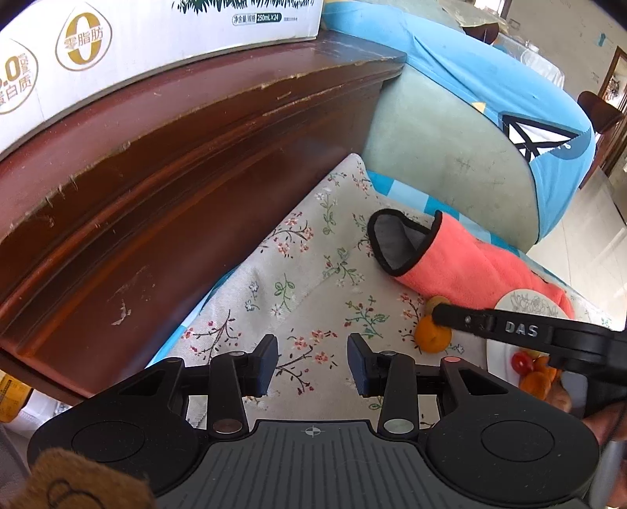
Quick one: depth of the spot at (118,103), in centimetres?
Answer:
It's roughly 9.6 centimetres from the lens.
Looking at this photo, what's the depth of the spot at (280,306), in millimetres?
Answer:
It's roughly 246 millimetres from the lens.
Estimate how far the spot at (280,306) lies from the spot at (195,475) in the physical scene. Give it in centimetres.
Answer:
Close to 20.5 centimetres.
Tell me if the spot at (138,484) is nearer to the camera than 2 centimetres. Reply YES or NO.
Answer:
NO
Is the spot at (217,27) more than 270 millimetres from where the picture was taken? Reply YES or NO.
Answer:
NO
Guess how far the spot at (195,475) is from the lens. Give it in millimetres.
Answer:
Roughly 42 millimetres.
